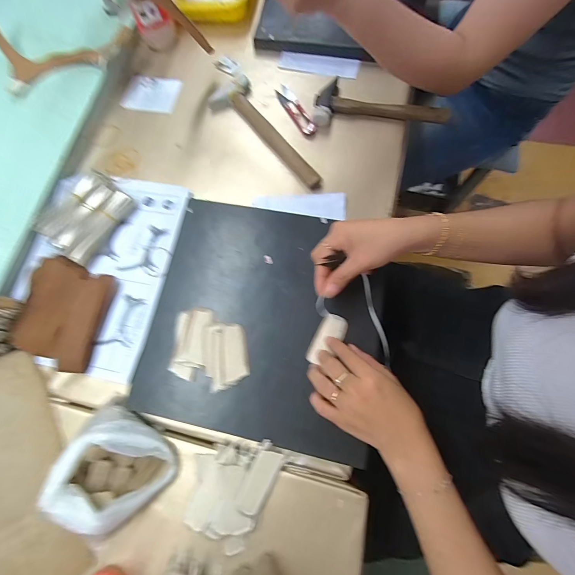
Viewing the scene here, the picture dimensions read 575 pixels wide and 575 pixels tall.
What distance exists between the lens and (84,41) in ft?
1.863

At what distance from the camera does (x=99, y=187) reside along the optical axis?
0.460 metres

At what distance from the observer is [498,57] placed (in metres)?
0.399

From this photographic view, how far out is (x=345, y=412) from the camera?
33.5cm

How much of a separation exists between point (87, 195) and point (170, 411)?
346 mm

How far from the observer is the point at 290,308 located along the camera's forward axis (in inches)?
16.42

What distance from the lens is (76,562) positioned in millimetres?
378

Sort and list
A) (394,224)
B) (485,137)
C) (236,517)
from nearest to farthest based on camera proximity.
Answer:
(394,224) < (236,517) < (485,137)

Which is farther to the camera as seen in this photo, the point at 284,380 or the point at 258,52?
the point at 258,52

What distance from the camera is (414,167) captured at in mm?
683

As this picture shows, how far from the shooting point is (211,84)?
0.522 metres

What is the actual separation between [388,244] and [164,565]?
1.431ft

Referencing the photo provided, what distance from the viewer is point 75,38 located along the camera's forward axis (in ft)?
1.860

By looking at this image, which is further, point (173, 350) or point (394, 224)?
point (173, 350)

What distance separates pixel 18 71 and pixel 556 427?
0.866 meters

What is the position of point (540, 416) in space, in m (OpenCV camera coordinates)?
(0.183, 0.092, 0.227)

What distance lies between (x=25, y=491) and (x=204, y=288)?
1.034 feet

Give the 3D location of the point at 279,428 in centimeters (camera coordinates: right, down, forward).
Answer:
(-0.9, 16.6, 37.9)

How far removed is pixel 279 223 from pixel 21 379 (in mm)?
411

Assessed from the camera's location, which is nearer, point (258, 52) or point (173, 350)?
point (173, 350)

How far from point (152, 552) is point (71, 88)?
0.701m

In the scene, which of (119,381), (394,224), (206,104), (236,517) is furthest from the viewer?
(206,104)

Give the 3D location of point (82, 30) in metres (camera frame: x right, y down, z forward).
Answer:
(-0.402, -0.505, 0.564)
